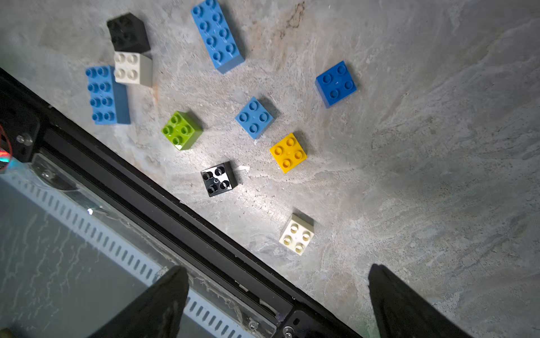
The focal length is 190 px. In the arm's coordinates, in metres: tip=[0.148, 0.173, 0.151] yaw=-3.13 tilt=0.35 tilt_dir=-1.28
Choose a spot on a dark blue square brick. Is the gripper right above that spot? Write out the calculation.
Dark blue square brick: pixel (334, 82)
Spot straight below the gripper: (287, 194)
Gap right in the image ≈ 0.048 m
Gap up in the image ≈ 0.120 m
Image right, in the arm's axes = (cos(yaw), sin(yaw)) = (cos(-3.13), sin(-3.13)) = (-1.000, -0.012)
Image up, in the arm's axes = (-sin(yaw), cos(yaw)) = (0.012, -1.000)
Move = gap right · image right + gap up · image up = 0.048 · (-1.000, -0.012) + 0.120 · (0.012, -1.000) = (-0.047, -0.121) m
New position = tip + move = (0.148, 0.173) + (-0.047, -0.121) = (0.101, 0.052) m
Length of the move = √((-0.047)² + (-0.121)²) = 0.130 m
Lined up (within 0.02 m)? 0.130 ≥ 0.02, so no
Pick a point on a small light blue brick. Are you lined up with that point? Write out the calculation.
Small light blue brick: pixel (207, 13)
Spot straight below the gripper: (287, 194)
Gap right in the image ≈ -0.091 m
Gap up in the image ≈ 0.191 m
Image right, in the arm's axes = (cos(yaw), sin(yaw)) = (cos(-3.13), sin(-3.13)) = (-1.000, -0.012)
Image up, in the arm's axes = (-sin(yaw), cos(yaw)) = (0.012, -1.000)
Move = gap right · image right + gap up · image up = -0.091 · (-1.000, -0.012) + 0.191 · (0.012, -1.000) = (0.093, -0.190) m
New position = tip + move = (0.148, 0.173) + (0.093, -0.190) = (0.241, -0.017) m
Length of the move = √(0.093² + (-0.190)²) = 0.212 m
Lined up (within 0.02 m)? 0.212 ≥ 0.02, so no
